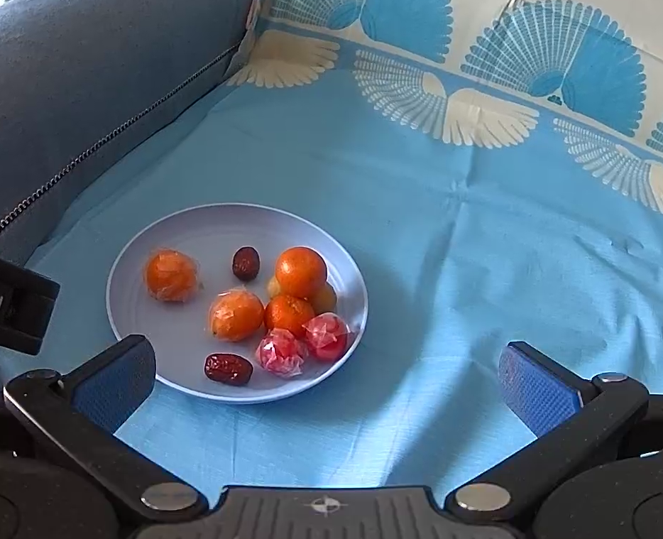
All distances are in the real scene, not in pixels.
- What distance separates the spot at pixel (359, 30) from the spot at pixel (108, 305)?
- 531 millimeters
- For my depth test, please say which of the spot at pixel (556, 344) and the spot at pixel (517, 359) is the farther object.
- the spot at pixel (556, 344)
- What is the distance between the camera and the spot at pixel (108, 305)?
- 358 millimeters
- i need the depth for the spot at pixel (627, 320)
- 446 millimeters
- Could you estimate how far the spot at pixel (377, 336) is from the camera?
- 409 millimeters
